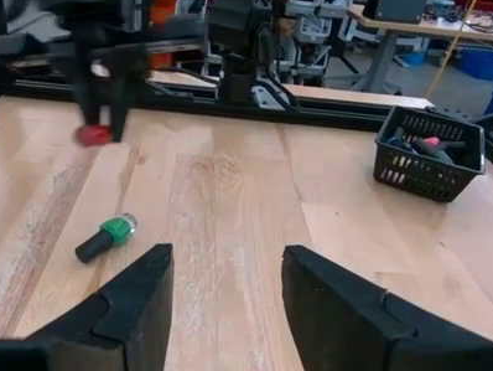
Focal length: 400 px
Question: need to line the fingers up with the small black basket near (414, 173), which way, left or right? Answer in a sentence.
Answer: To line up with the small black basket near (414, 173), the gripper must shift right.

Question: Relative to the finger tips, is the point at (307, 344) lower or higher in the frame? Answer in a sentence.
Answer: The point at (307, 344) is lower in the frame.

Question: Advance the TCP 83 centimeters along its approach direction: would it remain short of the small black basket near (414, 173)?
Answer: No

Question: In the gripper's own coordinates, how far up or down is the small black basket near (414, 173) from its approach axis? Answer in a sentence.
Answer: In the gripper's own frame, the vertical correction needed to align with the small black basket near (414, 173) is 8.5 centimeters down.

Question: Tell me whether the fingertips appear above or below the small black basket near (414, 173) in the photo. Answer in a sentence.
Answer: The fingertips appear below the small black basket near (414, 173) in the photo.

